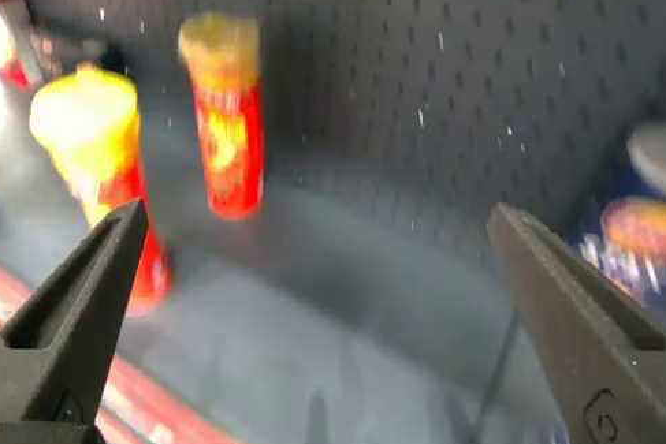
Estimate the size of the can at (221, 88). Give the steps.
Physical size ≈ 22.5 cm
Endpoints: (217, 13), (228, 218)
Apparent size = √((228 - 217)² + (218 - 13)²) = 205 px
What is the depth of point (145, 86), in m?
0.645
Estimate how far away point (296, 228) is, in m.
0.532
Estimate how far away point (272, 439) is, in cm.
36.5
